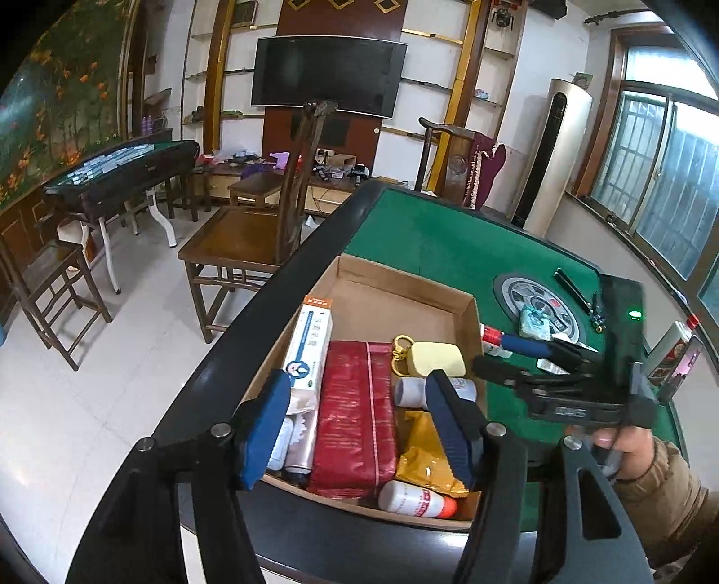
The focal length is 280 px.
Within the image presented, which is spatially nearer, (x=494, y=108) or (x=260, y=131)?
(x=494, y=108)

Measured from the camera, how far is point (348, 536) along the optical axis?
0.16 meters

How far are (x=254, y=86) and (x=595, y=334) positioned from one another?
2741 millimetres

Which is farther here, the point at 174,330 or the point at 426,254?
the point at 174,330

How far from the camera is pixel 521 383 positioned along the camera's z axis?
0.553 ft

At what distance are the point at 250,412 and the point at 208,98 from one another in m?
2.98

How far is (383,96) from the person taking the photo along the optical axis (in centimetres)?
171.2

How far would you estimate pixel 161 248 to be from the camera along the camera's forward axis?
1615 mm

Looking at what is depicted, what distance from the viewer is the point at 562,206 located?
5.702ft

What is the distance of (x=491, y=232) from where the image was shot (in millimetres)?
693

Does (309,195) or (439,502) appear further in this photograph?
(309,195)

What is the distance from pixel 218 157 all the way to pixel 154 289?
1526 mm

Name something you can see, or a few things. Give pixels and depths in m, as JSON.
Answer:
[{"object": "wooden chair", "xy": [252, 234], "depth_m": 0.991}, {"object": "yellow pouch", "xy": [428, 462], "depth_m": 0.192}, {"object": "cardboard box", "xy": [405, 279], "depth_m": 0.380}, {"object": "red packet", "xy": [354, 418], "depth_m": 0.219}]

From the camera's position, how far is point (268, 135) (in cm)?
212.8

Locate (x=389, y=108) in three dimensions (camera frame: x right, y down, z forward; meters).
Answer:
(0.247, -1.524, 1.773)

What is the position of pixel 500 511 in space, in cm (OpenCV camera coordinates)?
(3.3, 4.8, 4.3)

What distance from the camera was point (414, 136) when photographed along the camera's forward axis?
1.99 meters

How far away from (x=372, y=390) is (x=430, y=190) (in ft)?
7.47
